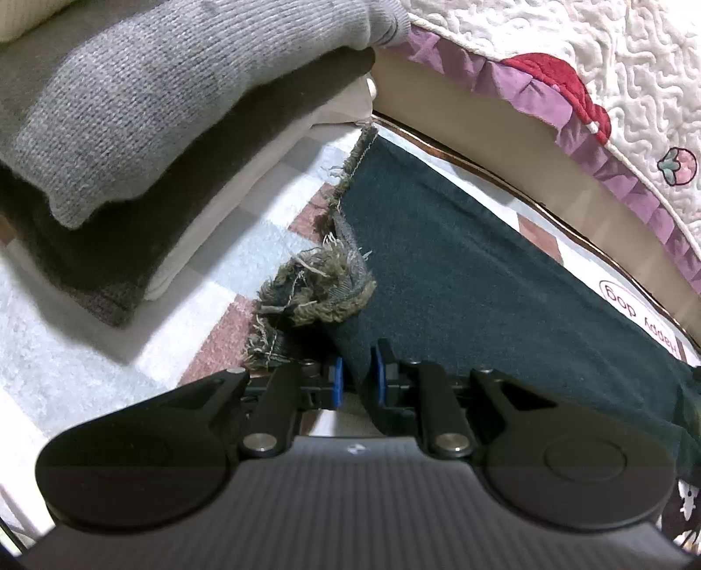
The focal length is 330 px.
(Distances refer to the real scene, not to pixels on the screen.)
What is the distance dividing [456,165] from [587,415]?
369 millimetres

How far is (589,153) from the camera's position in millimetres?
310

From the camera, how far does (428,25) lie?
28.2cm

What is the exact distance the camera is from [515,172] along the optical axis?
380 mm

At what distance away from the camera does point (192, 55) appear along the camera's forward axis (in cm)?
8.4

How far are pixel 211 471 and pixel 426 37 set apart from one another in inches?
16.01

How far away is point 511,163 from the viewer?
37.3 centimetres

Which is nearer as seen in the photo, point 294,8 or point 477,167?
point 294,8

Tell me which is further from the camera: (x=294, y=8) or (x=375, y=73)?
(x=375, y=73)

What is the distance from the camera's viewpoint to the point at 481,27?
0.269m

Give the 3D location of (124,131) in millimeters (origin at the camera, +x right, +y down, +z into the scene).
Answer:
(-74, -46, 77)

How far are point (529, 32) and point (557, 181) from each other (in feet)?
0.643

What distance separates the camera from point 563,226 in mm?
391

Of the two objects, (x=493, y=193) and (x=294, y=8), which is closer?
(x=294, y=8)

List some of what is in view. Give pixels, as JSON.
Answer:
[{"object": "dark teal garment", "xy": [460, 263]}]

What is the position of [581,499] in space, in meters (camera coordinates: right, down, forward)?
(0.039, 0.039, 0.037)

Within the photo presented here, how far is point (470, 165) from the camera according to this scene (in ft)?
1.245

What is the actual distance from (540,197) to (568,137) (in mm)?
104
